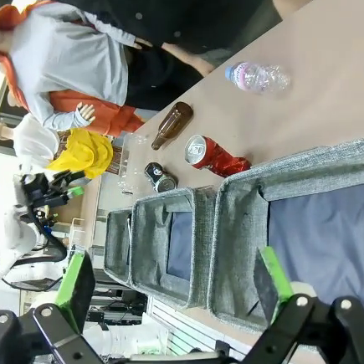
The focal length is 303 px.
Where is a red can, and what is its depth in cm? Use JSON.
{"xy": [215, 157], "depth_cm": 49.8}
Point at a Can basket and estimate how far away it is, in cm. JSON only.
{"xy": [299, 167], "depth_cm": 34.9}
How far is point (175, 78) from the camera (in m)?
1.299
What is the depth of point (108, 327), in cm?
96.2
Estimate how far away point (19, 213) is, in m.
0.767
